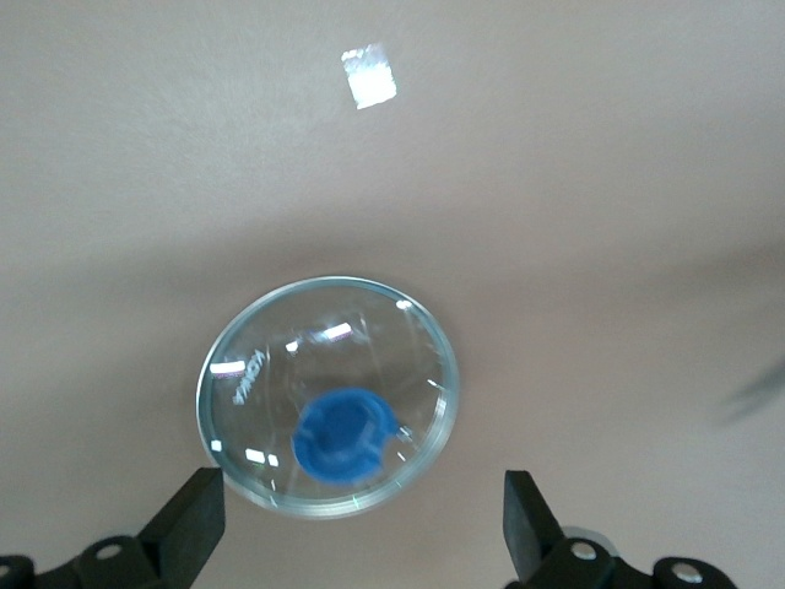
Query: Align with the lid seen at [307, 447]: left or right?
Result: left
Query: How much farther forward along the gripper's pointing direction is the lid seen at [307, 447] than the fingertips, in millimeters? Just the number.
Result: 102
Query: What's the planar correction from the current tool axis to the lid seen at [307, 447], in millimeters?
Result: 40 left / 30 down
